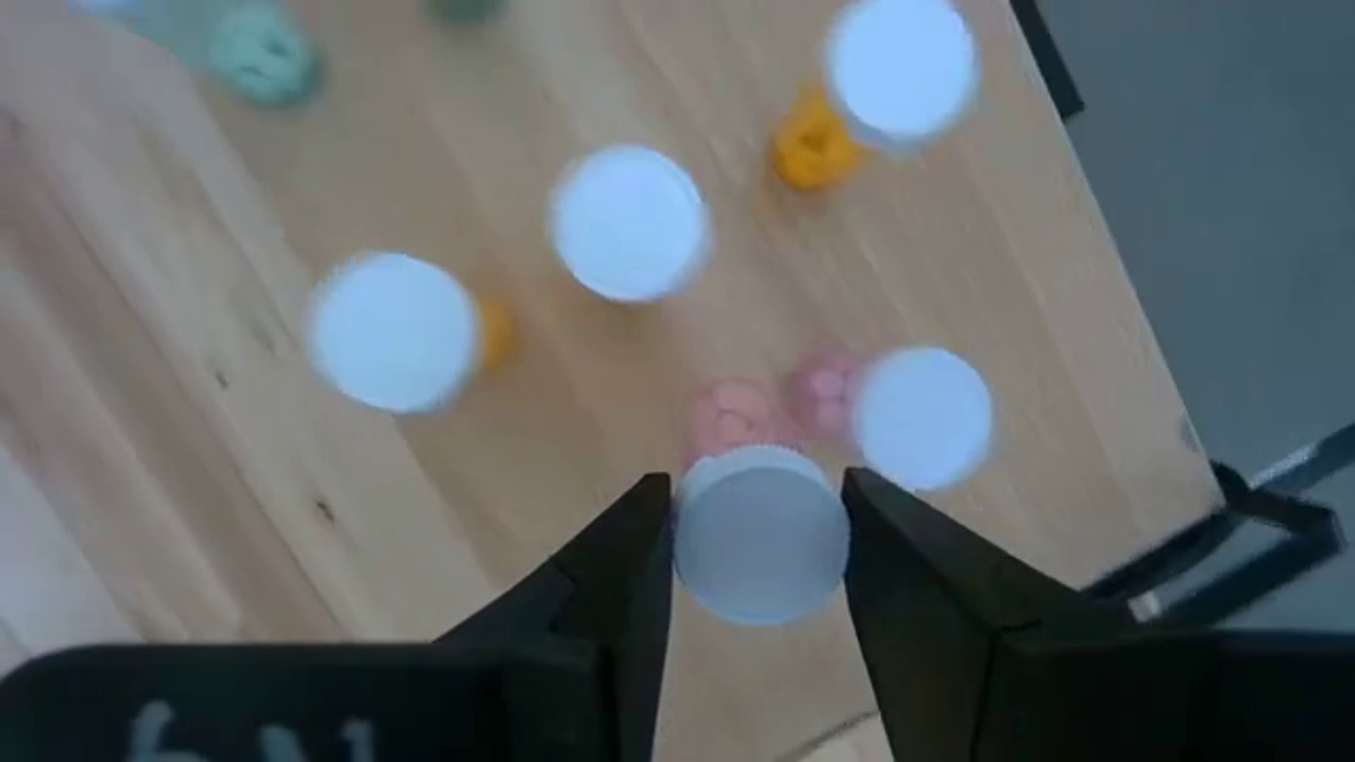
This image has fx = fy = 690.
(1) Give me the width of the round white cap at (392, 307), please. Reply in plain English.
Solution: The breadth of the round white cap at (392, 307) is about 3 cm.
